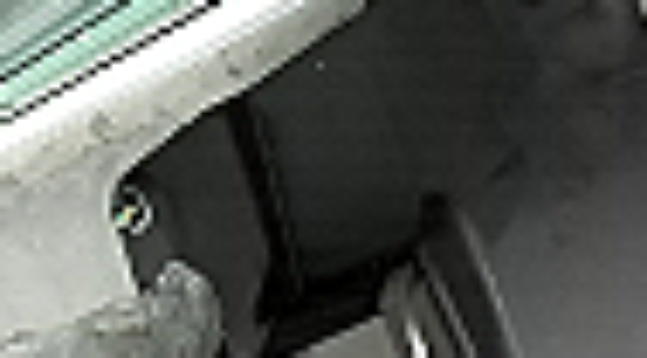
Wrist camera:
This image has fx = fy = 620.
Please tell me the depth of the point at (x=271, y=196) as seen from the camera. Use centimeters.
=> 63.8 cm
How far away from the viewer does the point at (x=574, y=299) sit? Use centimeters.
=> 46.6 cm
When you look at this photo, can you tell me which of the two, the point at (x=437, y=72) or the point at (x=237, y=306), is positioned farther away from the camera that took it?
=> the point at (x=237, y=306)
What distance separates the point at (x=464, y=37) from the point at (x=437, y=72)? Use centimeters.
=> 3.7 cm
Compute the depth of the point at (x=464, y=37) in camera coordinates. Use centimeters.
=> 50.0 cm
Give me the depth of the point at (x=519, y=216). Use centimeters.
=> 48.5 cm
I want to know how far the point at (x=554, y=168) is from the camera. Use centimeters.
=> 46.9 cm
